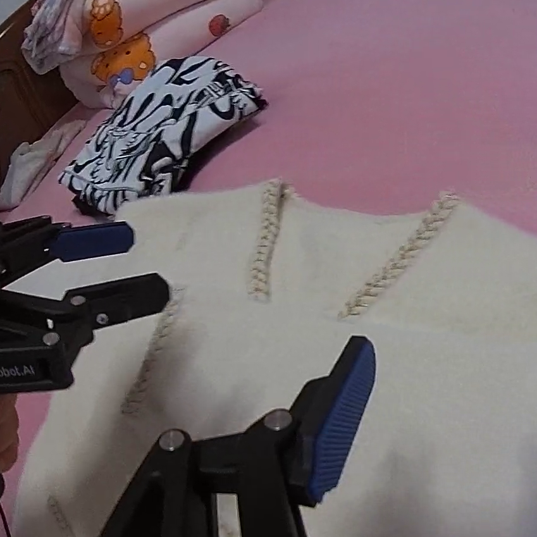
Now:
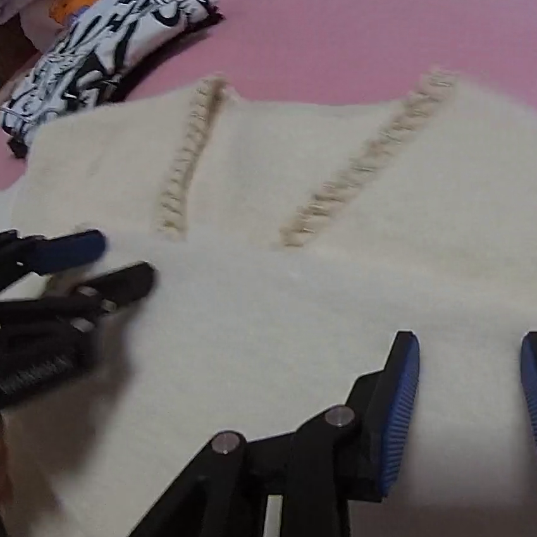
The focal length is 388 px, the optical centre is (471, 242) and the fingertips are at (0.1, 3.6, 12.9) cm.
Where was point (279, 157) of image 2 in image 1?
[338, 252]
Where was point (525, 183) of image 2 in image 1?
[501, 276]
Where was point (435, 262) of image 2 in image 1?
[443, 326]
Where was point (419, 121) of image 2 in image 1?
[433, 233]
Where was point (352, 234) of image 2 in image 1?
[392, 307]
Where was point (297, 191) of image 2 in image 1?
[354, 278]
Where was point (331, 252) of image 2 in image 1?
[378, 318]
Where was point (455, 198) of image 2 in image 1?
[456, 287]
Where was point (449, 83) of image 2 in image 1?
[452, 206]
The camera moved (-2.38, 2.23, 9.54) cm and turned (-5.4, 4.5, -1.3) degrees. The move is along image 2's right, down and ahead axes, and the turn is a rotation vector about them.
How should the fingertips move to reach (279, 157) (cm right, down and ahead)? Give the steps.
Same point in image 1: (338, 252)
Lens distortion: too large to triangulate
Depth ≈ 17.8 cm
Right of the camera ≈ -9.9 cm
Down from the camera ≈ -4.3 cm
Offset = (right, down, depth) - fingertips = (-9.9, -4.3, 17.8) - (0.1, 3.6, 12.9) = (-10.0, -7.9, 4.9) cm
Between the fingers? no
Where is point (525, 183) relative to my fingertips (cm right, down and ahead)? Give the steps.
Same point in image 1: (501, 276)
Lens distortion: small
With the camera's turn undone = (501, 276) rotated by (5.4, -4.5, 1.3) degrees = (470, 240)
Disparity in y = 240 - 183 = 57 px
Pixels from centre = 240 - 242 = -2 px
Depth = (focal length * move down - pixels from centre * move ahead) / disparity = (388 * 2.23 - (-2) * 9.54) / 57 = (865.24 - (-19.08)) / 57 = 884.32 / 57 = 15.5 cm
Right of the camera = (x - centre x) * depth / focal length = (525 - 471) * 15.5 / 388 = 2.2 cm
Down from the camera = (y - centre y) * depth / focal length = (183 - 242) * 15.5 / 388 = -2.4 cm
Offset = (right, down, depth) - fingertips = (2.2, -2.4, 15.5) - (0.1, 3.6, 12.9) = (2.1, -6.0, 2.6) cm
Between the fingers? no
